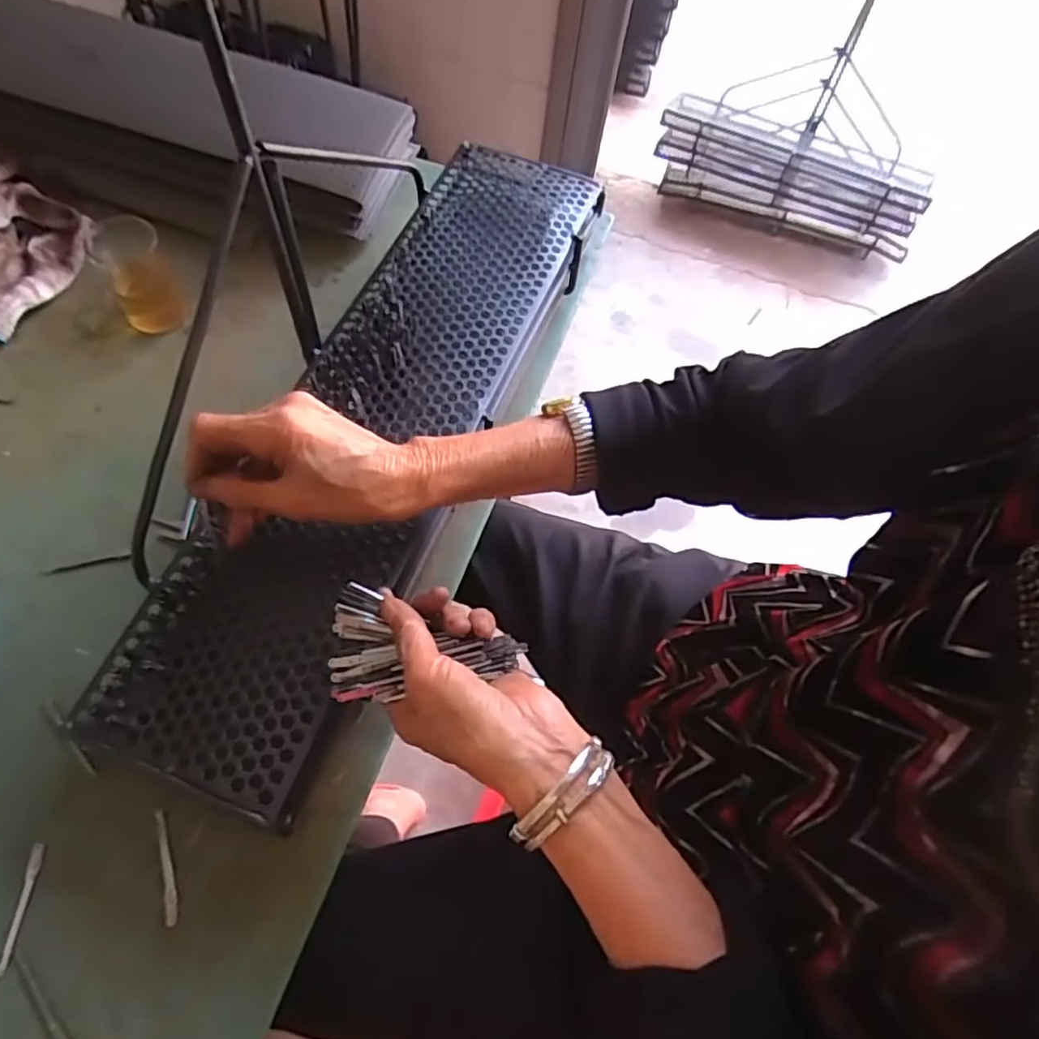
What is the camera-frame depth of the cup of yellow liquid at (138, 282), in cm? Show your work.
Edges: (111, 216), (169, 332)
Actual span across the line of sight ≈ 11.6 cm
Span in the image = √((169 − 111)² + (332 − 216)²) = 130 px
Focal length ≈ 640 px
Distance = focal length × actual span / span in the image = 640 × 11.6 / 130 = 57.1 cm
